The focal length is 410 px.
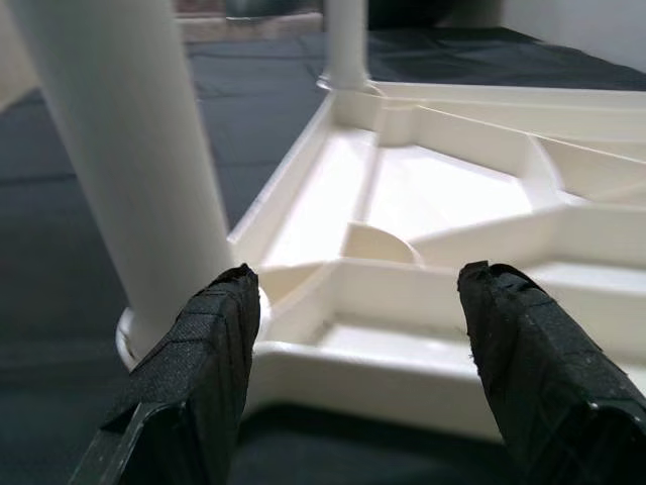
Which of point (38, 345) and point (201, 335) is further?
point (38, 345)

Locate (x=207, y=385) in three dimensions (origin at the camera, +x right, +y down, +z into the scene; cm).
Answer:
(-1.9, 2.4, 6.6)

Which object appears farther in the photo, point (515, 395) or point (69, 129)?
point (69, 129)

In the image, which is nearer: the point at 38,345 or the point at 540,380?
the point at 540,380

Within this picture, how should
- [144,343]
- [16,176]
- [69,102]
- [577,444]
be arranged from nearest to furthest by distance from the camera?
[577,444] → [69,102] → [144,343] → [16,176]

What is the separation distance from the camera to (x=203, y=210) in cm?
13.7

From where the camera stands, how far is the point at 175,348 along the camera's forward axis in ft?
0.23

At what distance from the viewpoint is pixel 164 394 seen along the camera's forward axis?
61 millimetres

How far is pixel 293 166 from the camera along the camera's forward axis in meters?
0.27

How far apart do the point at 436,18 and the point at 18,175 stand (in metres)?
0.82

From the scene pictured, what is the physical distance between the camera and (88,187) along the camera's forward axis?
0.405 feet

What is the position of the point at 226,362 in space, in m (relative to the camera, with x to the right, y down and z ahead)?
(-0.019, 0.023, 0.077)

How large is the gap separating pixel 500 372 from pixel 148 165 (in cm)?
10.7

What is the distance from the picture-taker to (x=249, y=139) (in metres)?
0.35

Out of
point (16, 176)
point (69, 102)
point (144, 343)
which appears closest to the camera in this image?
point (69, 102)

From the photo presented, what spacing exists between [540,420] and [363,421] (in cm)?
7.8

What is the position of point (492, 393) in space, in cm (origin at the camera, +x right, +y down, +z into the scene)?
(3.5, 3.2, 8.5)

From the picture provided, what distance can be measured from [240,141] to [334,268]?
21.6 centimetres

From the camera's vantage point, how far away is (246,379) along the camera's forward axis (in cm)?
9.2

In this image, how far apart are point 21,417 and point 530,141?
0.32 metres

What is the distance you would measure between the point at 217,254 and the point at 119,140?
0.166 ft

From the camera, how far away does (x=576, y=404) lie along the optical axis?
0.06 m

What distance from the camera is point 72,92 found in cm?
10.7
